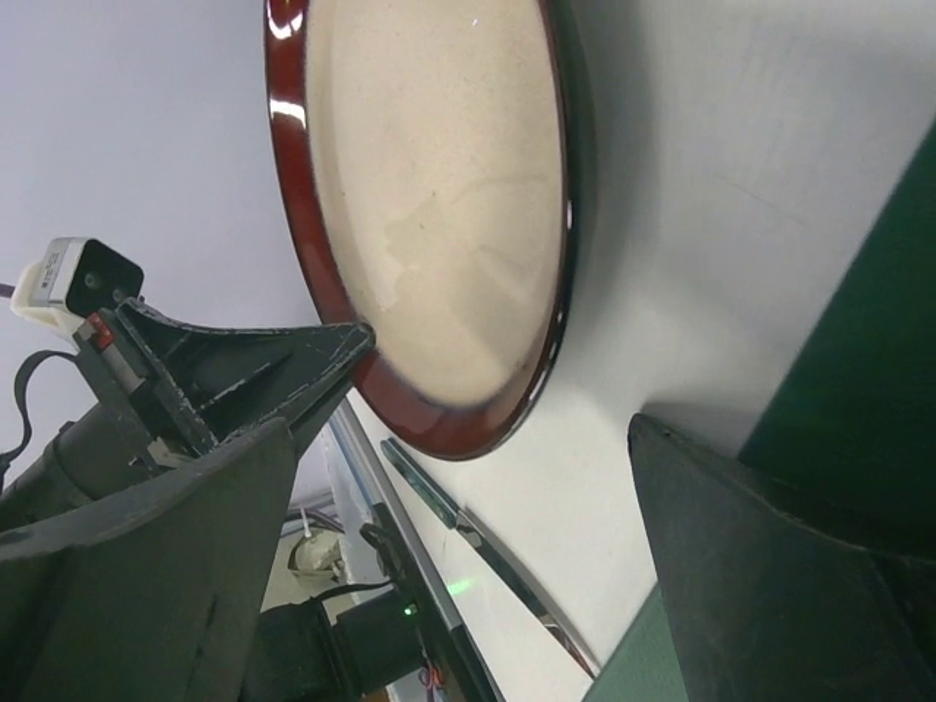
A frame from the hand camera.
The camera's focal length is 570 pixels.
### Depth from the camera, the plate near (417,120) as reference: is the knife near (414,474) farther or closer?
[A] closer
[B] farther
B

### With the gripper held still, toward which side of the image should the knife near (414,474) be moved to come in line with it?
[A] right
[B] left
A

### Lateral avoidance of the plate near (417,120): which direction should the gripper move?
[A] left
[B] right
B

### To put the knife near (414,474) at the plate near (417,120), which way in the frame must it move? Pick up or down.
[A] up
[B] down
A

